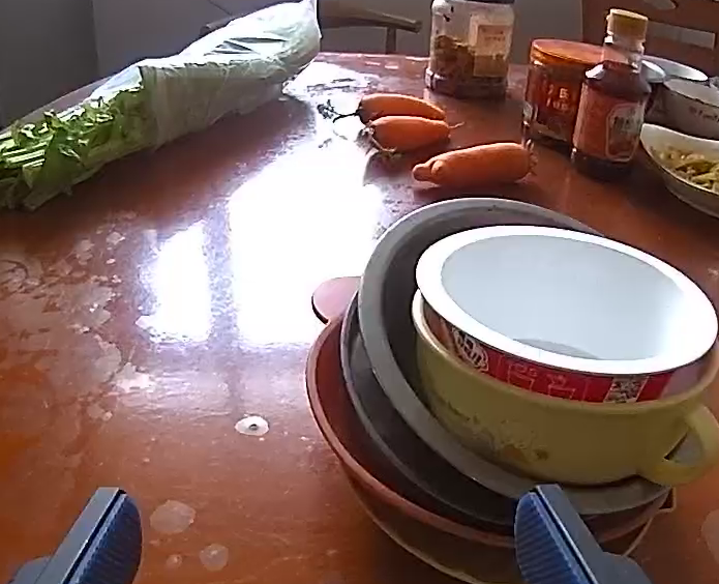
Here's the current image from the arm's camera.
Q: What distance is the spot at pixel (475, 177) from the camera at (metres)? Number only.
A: 0.493
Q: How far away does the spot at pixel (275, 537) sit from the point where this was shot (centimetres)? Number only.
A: 23.2
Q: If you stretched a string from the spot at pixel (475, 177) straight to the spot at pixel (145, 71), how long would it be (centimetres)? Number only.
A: 28.0
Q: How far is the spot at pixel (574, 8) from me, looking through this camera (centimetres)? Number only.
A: 146.0
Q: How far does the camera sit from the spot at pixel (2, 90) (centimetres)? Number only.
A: 94.6
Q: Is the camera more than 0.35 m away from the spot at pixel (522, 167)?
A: yes
